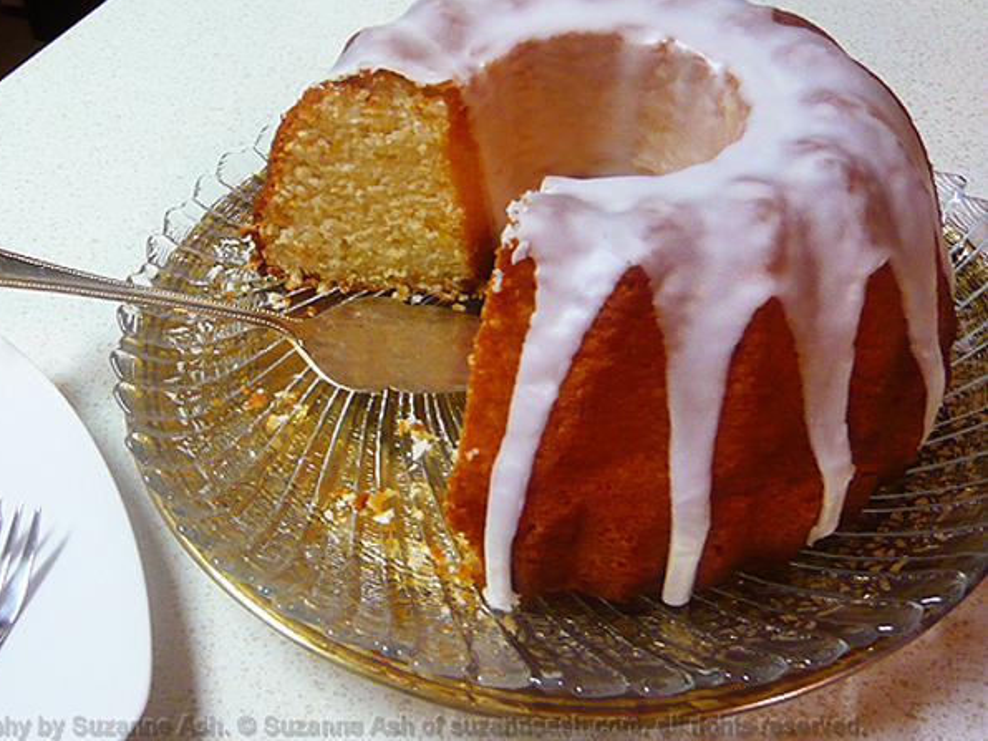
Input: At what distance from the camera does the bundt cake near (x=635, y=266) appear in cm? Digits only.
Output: 41.1
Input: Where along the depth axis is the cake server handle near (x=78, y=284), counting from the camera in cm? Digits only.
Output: 49.5
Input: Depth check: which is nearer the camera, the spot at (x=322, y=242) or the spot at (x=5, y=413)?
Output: spot at (x=5, y=413)
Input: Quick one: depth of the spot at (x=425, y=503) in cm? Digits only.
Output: 46.4
